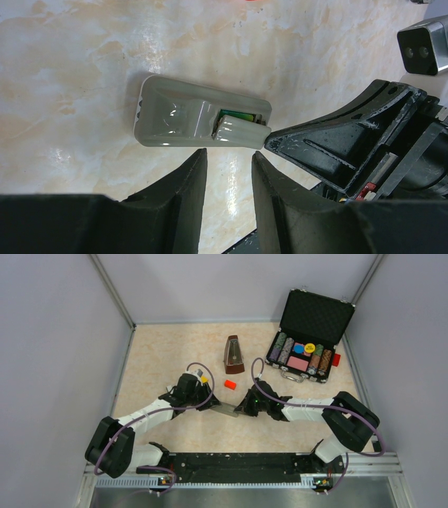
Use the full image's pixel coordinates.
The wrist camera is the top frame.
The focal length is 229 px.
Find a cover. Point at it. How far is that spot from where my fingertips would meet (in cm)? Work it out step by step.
Where the fingertips would meet: pixel (228, 156), depth ≈ 14.9 cm
Cover: pixel (240, 133), depth ≈ 19.4 cm
Forward = object depth - fingertip depth = 19.4 - 14.9 = 4.5 cm
Right of the fingertips ≈ 1.0 cm
Down from the fingertips ≈ -1.4 cm
Distance = √(forward² + right² + down²) = √(4.5² + 1.0² + (-1.4)²) = 4.8 cm
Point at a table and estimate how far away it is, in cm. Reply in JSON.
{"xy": [80, 53], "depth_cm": 12.9}
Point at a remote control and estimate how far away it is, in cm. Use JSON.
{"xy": [176, 117], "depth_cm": 15.8}
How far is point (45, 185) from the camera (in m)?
0.14
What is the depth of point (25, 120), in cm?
12.3
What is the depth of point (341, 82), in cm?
35.3
